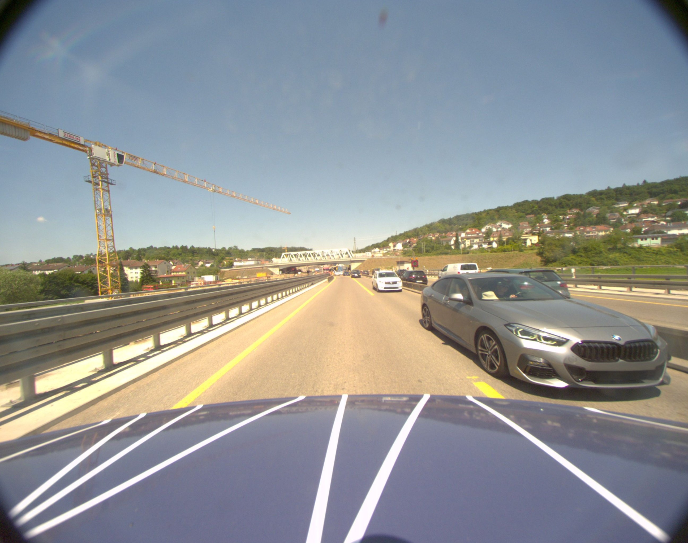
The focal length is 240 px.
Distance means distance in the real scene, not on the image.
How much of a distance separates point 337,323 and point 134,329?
4.98 metres

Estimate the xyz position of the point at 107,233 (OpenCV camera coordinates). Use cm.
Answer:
(-4286, -723, 4345)

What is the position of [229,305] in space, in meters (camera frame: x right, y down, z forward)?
(-3.66, 0.97, 7.61)

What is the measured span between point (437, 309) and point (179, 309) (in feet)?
18.5

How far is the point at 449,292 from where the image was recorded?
6243 mm

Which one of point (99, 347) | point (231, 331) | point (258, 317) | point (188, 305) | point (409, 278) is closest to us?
point (99, 347)

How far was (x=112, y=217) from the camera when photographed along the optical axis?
44588 mm

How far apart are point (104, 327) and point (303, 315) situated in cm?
601

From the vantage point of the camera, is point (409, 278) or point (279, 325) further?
point (409, 278)

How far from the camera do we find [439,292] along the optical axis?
19.4 ft

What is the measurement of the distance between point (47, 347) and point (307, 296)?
14.0 m

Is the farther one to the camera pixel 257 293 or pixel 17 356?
pixel 257 293

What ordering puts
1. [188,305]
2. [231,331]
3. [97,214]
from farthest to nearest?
[97,214], [231,331], [188,305]

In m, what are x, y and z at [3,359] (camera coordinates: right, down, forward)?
(-3.66, 0.92, 2.59)

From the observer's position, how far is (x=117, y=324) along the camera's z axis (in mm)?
3888

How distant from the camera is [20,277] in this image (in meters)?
47.0

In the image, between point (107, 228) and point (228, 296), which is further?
point (107, 228)

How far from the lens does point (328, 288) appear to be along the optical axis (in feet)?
76.2

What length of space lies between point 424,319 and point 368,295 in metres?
9.66

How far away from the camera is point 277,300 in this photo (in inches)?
546

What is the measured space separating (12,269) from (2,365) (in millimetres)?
76375

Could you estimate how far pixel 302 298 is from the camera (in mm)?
15311

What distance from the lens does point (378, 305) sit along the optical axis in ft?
37.2
